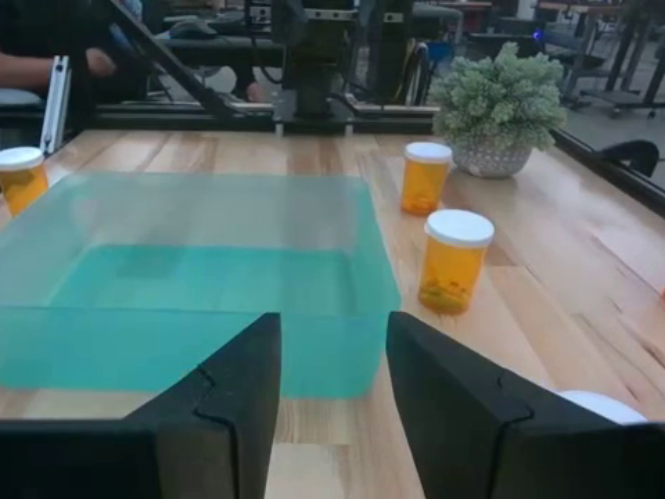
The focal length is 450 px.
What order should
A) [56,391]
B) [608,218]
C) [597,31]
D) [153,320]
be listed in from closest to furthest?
[153,320] → [56,391] → [608,218] → [597,31]

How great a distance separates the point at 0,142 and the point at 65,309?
635mm

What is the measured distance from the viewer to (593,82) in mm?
4203

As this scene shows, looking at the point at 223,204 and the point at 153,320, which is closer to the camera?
the point at 153,320

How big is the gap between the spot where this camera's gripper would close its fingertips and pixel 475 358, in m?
0.04

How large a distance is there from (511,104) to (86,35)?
0.58 m

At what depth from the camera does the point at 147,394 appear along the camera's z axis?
25.7 cm

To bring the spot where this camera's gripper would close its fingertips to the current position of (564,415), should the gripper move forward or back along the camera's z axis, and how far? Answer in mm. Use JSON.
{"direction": "back", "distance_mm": 48}

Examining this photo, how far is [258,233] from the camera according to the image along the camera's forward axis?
396mm

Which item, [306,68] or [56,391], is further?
[306,68]

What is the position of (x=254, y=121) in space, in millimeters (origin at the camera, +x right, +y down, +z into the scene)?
(-124, -201, 697)

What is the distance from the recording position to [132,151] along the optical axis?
1.975 ft

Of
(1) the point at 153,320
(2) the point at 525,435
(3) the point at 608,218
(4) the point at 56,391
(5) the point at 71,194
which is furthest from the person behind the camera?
(3) the point at 608,218

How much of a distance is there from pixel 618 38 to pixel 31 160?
483.0cm

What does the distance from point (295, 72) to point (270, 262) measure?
398 mm

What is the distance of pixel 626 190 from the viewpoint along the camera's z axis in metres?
0.56

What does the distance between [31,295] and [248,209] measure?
17.8cm

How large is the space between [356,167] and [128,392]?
16.28 inches

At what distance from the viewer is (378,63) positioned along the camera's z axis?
50.6cm

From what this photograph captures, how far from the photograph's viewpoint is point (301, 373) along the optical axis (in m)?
0.25

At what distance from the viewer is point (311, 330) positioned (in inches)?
8.91

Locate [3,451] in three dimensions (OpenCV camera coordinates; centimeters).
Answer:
(-2.6, 1.6, 3.3)

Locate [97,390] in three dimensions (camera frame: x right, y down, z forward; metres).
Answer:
(-0.140, 0.084, 0.254)

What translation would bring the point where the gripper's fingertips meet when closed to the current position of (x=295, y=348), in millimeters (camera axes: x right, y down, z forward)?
(-21, 33, 126)

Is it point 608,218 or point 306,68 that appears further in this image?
point 306,68

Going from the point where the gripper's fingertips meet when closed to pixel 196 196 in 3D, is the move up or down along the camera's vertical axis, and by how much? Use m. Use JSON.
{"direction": "up", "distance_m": 0.065}

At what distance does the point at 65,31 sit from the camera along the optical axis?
0.60 m
